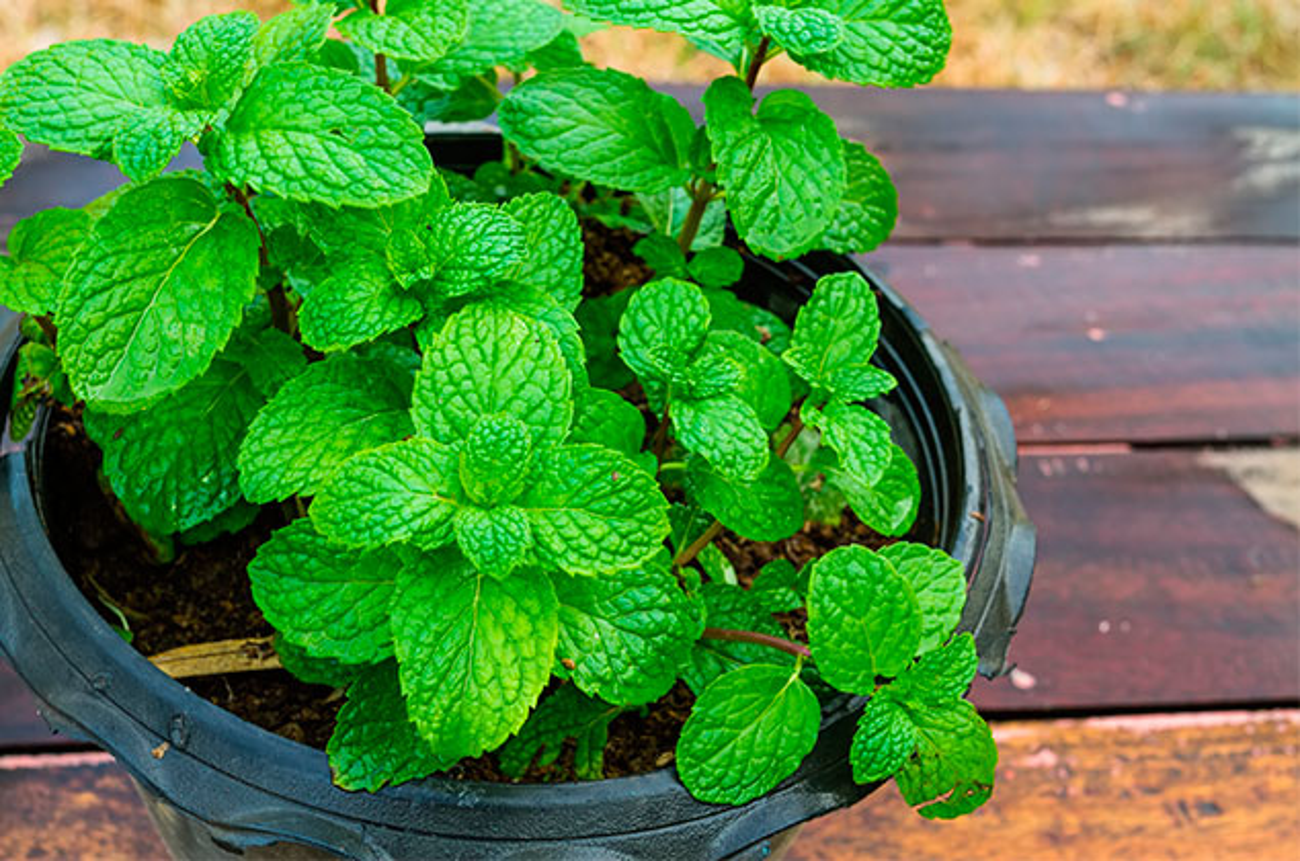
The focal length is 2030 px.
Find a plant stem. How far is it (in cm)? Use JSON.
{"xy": [757, 640], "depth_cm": 45.7}
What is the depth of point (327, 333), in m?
0.42
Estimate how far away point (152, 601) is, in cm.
50.6
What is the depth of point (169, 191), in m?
0.43
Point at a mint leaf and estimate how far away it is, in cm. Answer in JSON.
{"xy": [156, 292], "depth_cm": 42.5}
